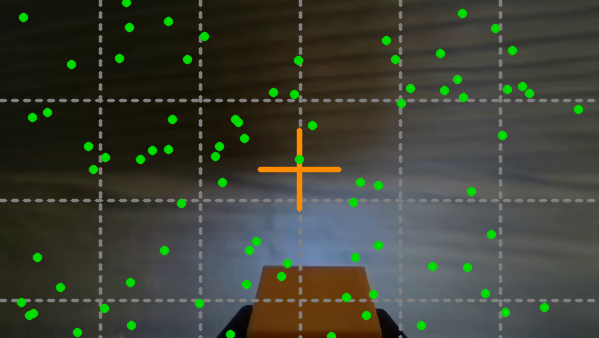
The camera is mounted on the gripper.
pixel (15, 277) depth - 182 mm
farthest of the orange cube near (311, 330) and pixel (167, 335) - pixel (167, 335)
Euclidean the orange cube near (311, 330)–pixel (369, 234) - 109 mm
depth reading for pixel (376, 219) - 181 mm
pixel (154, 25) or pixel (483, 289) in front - pixel (154, 25)
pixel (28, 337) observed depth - 188 mm
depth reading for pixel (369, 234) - 182 mm
